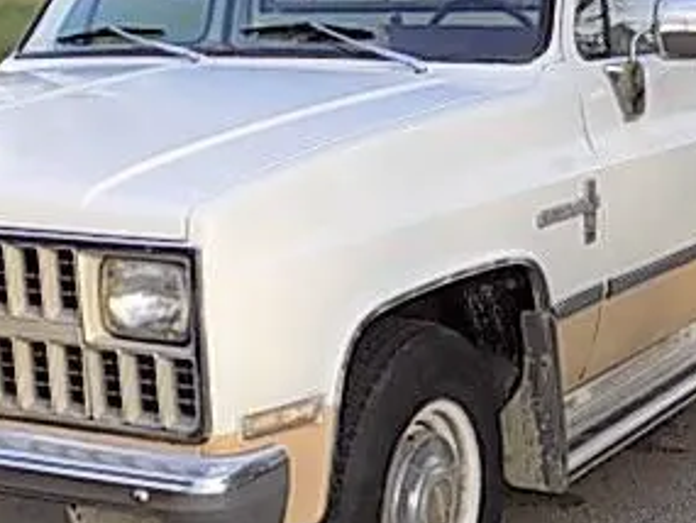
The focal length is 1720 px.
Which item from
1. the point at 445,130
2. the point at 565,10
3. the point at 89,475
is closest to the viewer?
the point at 89,475

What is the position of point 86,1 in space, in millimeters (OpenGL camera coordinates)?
(-803, 799, -5279)

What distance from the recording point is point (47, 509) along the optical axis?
130 inches

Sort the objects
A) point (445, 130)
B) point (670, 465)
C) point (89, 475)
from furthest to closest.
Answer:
point (670, 465), point (445, 130), point (89, 475)

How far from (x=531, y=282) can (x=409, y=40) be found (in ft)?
2.84

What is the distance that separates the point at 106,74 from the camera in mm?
4641

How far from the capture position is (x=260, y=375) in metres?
3.28

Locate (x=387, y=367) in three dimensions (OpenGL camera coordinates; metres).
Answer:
(0.08, -0.23, -3.69)

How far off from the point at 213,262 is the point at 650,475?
2758mm

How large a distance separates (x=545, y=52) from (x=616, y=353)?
0.86 meters

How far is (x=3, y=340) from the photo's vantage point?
337 cm

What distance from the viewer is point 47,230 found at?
3.27 metres

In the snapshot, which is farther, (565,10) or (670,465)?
(670,465)

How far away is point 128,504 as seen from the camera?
321 cm

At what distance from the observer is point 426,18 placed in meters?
4.73

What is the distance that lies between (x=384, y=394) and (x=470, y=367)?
1.23 ft

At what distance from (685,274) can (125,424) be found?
2273mm

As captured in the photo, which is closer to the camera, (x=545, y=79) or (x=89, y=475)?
(x=89, y=475)

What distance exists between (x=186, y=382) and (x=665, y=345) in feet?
7.45

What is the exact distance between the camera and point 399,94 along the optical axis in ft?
13.6

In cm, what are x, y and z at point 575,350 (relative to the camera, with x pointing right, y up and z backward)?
(58, -23, -444)

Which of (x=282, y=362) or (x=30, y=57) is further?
(x=30, y=57)

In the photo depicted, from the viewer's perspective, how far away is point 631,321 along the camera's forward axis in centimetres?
475
